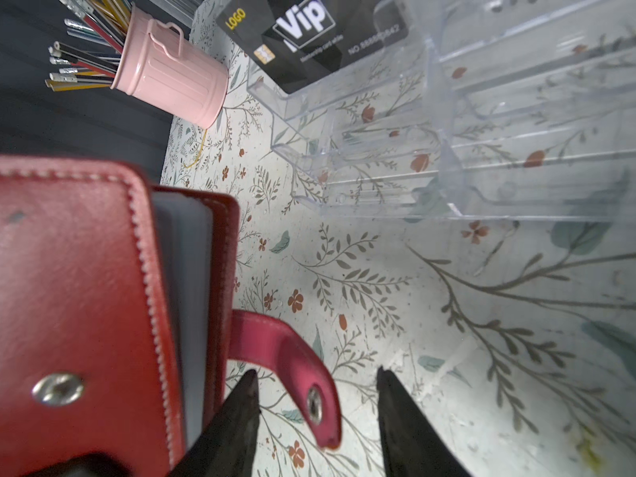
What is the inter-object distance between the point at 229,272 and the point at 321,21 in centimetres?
11.1

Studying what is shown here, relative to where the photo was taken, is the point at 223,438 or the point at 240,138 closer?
the point at 223,438

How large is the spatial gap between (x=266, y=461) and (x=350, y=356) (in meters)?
0.114

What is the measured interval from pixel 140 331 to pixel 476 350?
0.130 meters

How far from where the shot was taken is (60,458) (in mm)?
71

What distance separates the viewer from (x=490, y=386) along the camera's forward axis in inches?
4.55

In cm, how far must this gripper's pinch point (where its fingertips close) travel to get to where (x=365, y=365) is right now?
7.1

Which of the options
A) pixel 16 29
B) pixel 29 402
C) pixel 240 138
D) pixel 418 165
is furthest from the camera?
pixel 16 29

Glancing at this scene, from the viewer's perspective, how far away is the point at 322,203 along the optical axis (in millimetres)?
204

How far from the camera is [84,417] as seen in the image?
6.8 centimetres

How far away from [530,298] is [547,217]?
0.106ft

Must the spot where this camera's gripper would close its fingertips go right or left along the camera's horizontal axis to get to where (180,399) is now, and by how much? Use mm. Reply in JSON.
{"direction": "left", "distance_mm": 41}

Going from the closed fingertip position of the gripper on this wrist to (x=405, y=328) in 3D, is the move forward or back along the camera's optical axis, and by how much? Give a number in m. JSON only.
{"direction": "forward", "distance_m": 0.049}

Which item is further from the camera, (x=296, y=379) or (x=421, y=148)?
(x=421, y=148)

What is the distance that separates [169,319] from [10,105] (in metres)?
0.612

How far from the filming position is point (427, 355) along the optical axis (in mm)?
135

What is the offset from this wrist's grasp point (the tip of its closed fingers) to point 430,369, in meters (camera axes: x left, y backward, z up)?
(-0.054, -0.038, -0.012)

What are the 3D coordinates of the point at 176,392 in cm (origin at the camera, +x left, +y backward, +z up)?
(3.8, -7.4, -3.9)

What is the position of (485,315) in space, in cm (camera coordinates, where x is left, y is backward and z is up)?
(-7.6, -12.0, -3.3)

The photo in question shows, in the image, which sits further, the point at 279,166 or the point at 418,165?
the point at 279,166

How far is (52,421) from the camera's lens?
6.6cm

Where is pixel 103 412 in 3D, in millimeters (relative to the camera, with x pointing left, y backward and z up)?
(54, -69, -41)

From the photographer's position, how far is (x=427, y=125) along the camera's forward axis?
0.501 ft

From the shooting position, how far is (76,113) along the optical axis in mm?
479

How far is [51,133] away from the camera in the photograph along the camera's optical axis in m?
0.460

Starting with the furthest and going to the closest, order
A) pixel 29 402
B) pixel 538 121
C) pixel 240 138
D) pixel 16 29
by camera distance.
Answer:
pixel 16 29, pixel 240 138, pixel 538 121, pixel 29 402

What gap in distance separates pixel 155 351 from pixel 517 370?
132 mm
